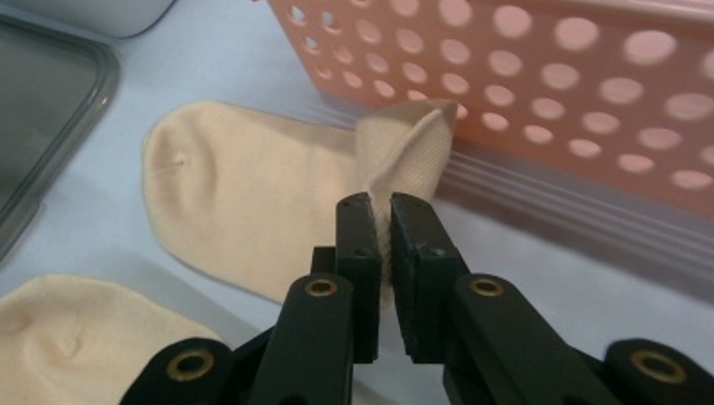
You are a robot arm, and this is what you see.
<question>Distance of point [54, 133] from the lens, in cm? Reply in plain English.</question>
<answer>22.1 centimetres.</answer>
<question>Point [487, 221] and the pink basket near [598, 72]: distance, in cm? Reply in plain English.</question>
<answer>Looks like 6.6 centimetres.</answer>
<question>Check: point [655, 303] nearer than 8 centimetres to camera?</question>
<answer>no</answer>
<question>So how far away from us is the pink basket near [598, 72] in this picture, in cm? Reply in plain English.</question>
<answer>I'd estimate 10.0 centimetres.</answer>
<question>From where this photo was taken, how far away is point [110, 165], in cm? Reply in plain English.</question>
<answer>20.4 centimetres.</answer>
